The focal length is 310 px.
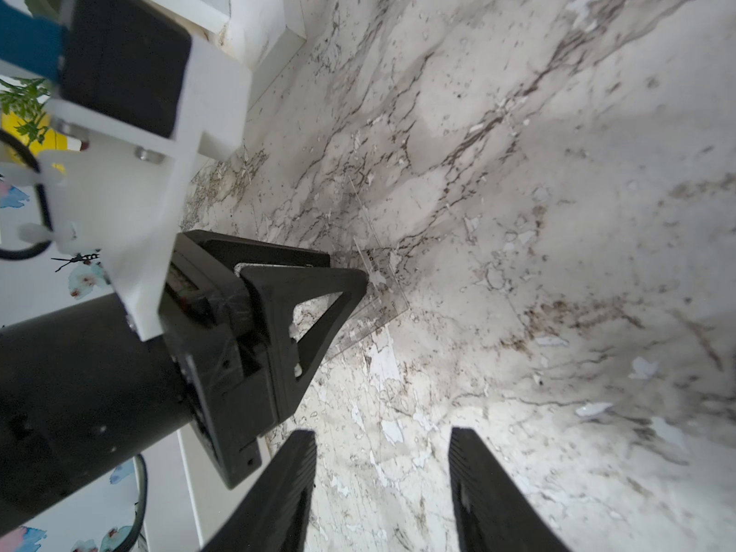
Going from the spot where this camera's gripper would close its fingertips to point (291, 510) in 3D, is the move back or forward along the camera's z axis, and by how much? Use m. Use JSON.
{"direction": "back", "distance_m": 0.020}

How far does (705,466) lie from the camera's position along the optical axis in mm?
94

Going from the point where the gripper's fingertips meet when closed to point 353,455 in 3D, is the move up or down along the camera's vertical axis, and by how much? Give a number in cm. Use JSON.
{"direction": "down", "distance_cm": 5.7}

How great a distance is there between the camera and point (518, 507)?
6.4cm

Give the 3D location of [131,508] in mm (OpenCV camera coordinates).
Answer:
(-459, 421, 612)

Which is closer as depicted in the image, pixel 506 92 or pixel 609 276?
pixel 609 276

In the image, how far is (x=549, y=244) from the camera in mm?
120

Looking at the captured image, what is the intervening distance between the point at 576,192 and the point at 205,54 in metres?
0.131

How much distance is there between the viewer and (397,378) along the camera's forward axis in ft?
0.564

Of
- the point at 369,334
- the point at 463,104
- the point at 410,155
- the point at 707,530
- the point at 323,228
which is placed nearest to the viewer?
the point at 707,530

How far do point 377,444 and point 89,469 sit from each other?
134 millimetres

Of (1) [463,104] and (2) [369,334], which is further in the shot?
(2) [369,334]

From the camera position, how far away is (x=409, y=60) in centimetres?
15.8

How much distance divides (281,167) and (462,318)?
0.576 feet

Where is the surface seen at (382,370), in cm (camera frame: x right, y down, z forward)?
(0.9, 5.1, 17.9)

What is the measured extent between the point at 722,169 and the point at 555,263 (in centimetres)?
5.0

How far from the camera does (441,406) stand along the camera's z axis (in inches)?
6.08

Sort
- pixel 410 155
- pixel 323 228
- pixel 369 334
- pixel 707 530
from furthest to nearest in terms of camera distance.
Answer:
pixel 323 228 → pixel 369 334 → pixel 410 155 → pixel 707 530

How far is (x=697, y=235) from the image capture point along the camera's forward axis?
93 mm

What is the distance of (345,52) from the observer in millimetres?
189

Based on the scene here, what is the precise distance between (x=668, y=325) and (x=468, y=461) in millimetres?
80

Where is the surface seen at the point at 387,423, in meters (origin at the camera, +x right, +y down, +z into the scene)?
(0.011, 0.079, 0.179)

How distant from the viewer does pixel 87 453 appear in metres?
0.089

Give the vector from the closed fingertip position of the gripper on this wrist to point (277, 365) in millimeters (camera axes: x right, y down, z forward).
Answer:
(-38, -17, 27)

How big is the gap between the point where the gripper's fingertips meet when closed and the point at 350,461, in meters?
0.122

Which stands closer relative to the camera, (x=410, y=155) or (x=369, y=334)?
(x=410, y=155)

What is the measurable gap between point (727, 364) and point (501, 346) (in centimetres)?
6.6
